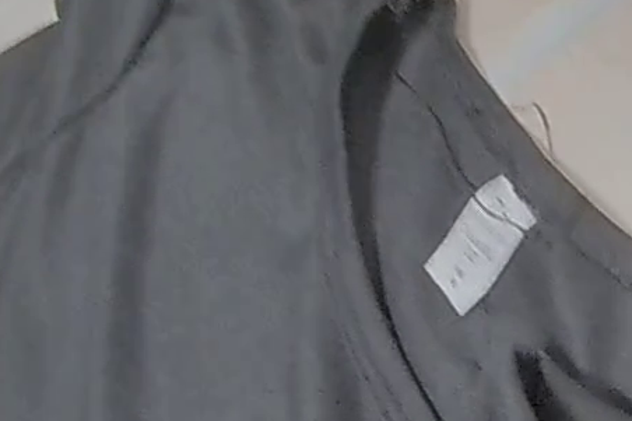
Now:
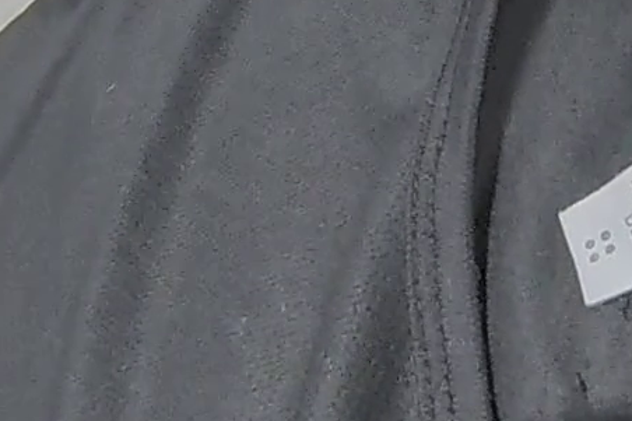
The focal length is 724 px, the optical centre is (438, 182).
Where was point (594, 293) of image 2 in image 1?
[462, 306]
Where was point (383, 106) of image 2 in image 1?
[286, 239]
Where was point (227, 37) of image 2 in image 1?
[146, 226]
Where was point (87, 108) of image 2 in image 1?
[36, 315]
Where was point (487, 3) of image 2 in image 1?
[338, 150]
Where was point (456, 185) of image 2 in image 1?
[353, 271]
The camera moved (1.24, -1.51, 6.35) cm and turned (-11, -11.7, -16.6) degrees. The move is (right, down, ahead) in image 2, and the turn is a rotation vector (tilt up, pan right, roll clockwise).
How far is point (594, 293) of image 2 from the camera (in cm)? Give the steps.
Match in image 1: (462, 306)
Lens distortion: small
With the camera's turn undone = (462, 306) rotated by (11, 11.7, 16.6) degrees = (593, 192)
Shift in y = 192 - 293 = -101 px
Pixels from centre = 192 - 182 = 10 px
Depth = (focal length · move down - pixels from centre · move ahead) / shift = (724 · (-1.51) - 10 · 6.35) / (-101) = (-1093.24 - 63.5) / (-101) = -1156.74 / (-101) = 11.5 cm
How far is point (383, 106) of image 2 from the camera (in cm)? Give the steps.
Match in image 1: (286, 239)
Lens distortion: small
With the camera's turn undone = (286, 239) rotated by (11, 11.7, 16.6) degrees = (444, 77)
Shift in x = 444 - 383 = 61 px
Pixels from centre = 444 - 438 = 6 px
Depth = (focal length · move right - pixels from centre · move ahead) / shift = (724 · 1.24 - 6 · 6.35) / 61 = (897.76 - 38.1) / 61 = 859.66 / 61 = 14.1 cm
